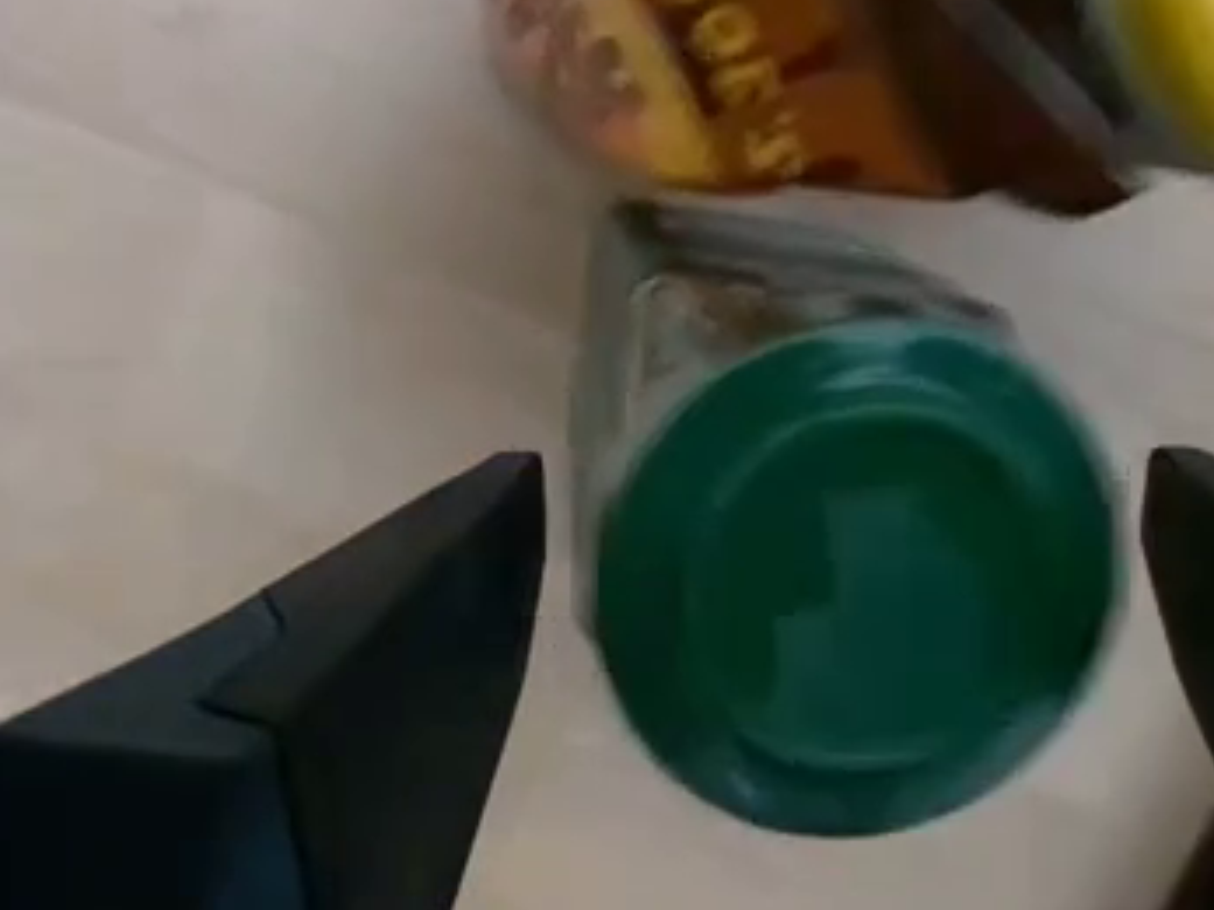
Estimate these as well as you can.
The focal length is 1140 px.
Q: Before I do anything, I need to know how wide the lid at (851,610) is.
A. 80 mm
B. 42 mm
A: B
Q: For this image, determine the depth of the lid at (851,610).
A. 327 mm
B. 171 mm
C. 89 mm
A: C
